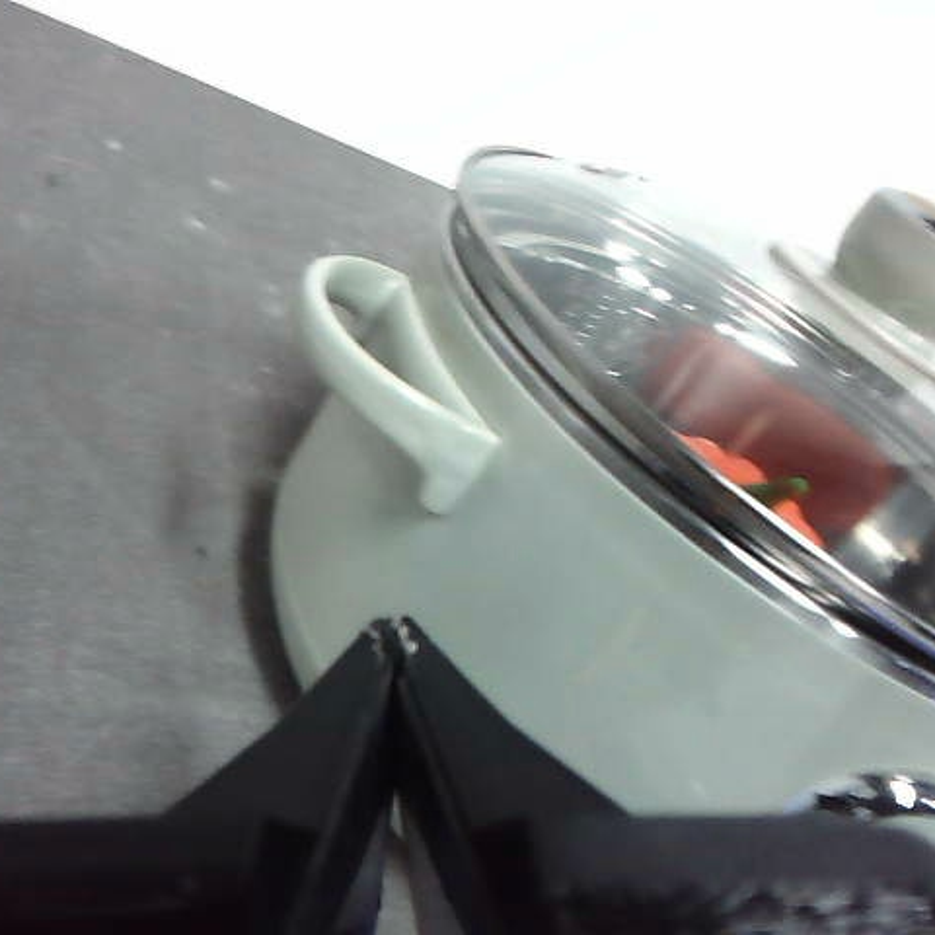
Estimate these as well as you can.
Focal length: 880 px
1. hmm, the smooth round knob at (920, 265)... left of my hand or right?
Right, I think.
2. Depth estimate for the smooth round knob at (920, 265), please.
8.7 in from the camera.
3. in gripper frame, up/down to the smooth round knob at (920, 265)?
Around 1.6 in up, I think.
